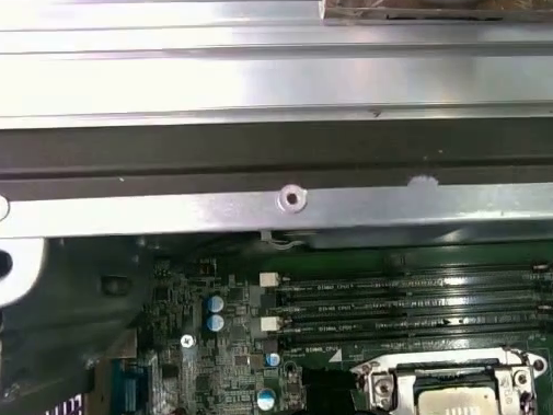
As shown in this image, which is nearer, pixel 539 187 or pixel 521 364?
pixel 539 187

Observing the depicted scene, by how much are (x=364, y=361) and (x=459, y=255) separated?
0.07 m

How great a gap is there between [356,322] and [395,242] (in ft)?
0.15

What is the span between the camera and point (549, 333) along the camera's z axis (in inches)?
8.34

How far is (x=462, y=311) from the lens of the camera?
0.708 feet

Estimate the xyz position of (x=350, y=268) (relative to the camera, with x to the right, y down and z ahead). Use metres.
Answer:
(0.039, 0.032, 0.221)

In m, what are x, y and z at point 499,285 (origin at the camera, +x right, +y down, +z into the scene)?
(0.116, 0.040, 0.217)

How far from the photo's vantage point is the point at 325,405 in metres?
0.12

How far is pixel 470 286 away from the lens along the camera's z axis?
218mm

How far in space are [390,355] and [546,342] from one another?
0.274 feet

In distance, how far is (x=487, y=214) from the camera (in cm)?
7.6

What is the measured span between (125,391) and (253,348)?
0.206ft

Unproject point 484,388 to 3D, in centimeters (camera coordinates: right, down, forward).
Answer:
(10.2, 8.9, 20.3)

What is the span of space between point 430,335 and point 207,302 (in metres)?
0.11

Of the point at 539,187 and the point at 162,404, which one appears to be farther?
the point at 162,404

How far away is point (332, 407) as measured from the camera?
0.392 ft

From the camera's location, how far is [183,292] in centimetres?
22.1

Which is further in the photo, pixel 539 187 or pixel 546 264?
pixel 546 264

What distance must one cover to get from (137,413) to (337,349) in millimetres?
101

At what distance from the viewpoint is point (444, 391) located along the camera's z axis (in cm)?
20.3

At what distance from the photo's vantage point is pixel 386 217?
76mm
